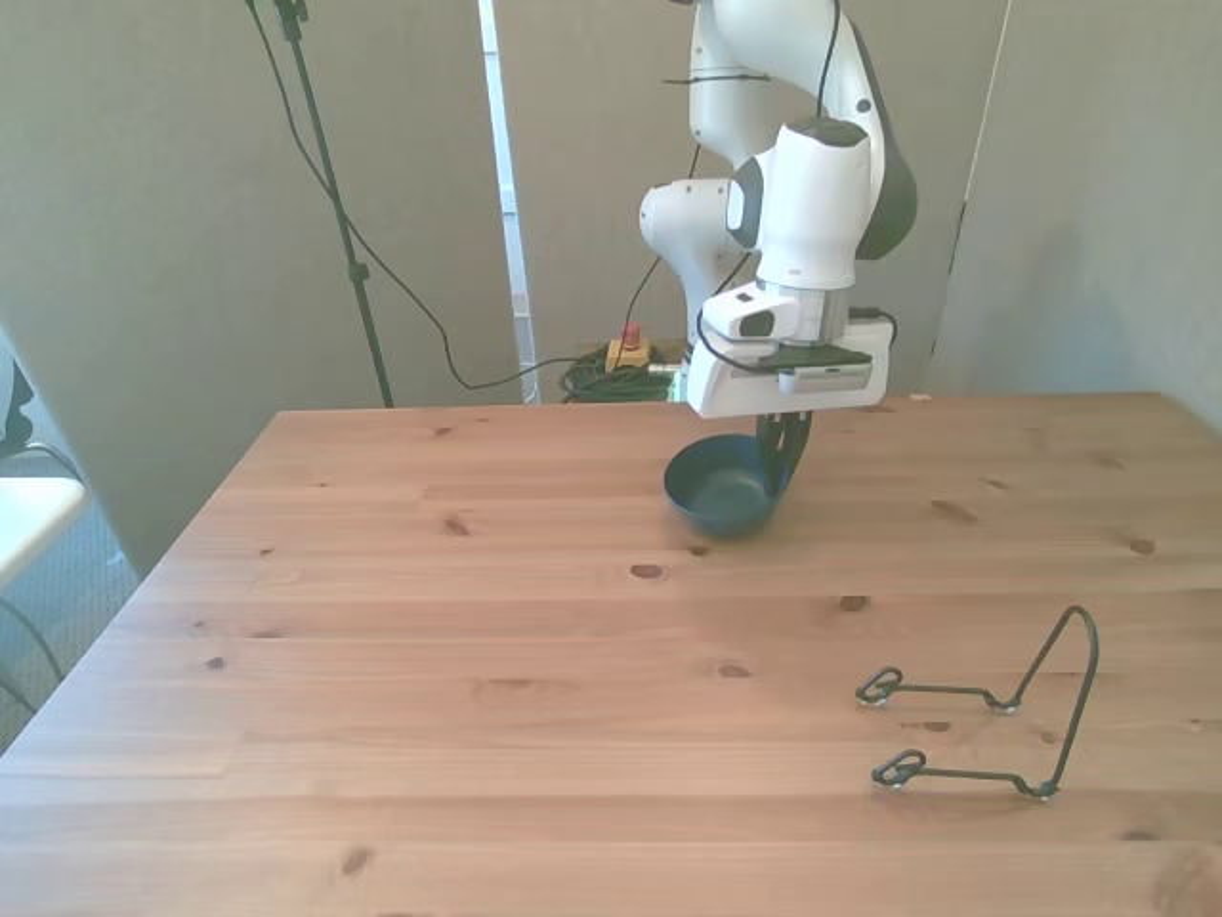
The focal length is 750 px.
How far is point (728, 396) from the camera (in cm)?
69.0
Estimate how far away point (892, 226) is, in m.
0.700
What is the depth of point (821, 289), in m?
0.636
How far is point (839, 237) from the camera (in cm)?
61.8
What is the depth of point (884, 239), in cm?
71.0
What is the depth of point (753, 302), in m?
0.665
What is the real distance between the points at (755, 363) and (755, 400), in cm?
3.5
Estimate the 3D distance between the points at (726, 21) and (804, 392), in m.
0.386
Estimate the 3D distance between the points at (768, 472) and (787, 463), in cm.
2.1
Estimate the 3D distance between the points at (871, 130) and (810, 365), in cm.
23.9
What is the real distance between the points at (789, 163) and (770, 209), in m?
0.040
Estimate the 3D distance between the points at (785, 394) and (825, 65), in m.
0.338
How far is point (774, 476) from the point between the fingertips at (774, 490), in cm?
2.6
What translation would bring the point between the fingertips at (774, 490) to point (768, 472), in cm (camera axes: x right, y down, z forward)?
-1.0, -1.8, -2.1
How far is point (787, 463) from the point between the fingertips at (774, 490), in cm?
3.8
